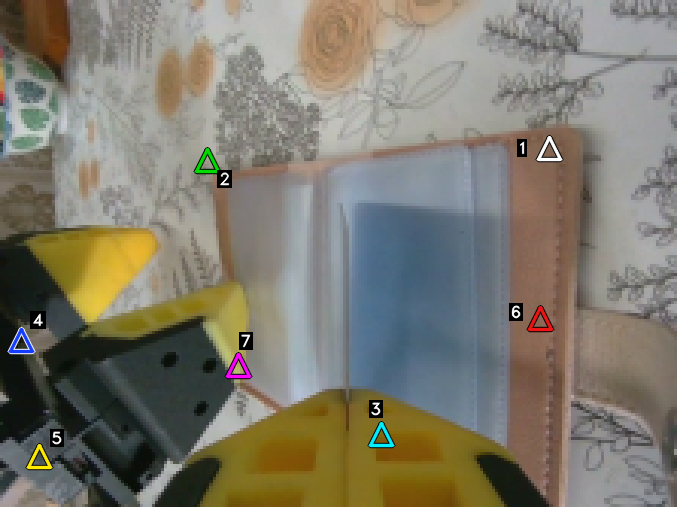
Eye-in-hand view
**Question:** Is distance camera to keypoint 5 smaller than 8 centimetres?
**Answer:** No

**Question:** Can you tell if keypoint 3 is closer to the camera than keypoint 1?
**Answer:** Yes

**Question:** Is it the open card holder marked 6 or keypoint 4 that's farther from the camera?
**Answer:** Keypoint 4

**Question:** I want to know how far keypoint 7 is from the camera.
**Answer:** 16.5 centimetres

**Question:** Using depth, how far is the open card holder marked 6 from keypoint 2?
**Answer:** 18.0 centimetres

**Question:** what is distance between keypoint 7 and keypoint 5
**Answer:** 7.0 centimetres

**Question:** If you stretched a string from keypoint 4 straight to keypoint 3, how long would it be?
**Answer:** 17.4 centimetres

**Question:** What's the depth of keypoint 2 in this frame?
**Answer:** 21.8 centimetres

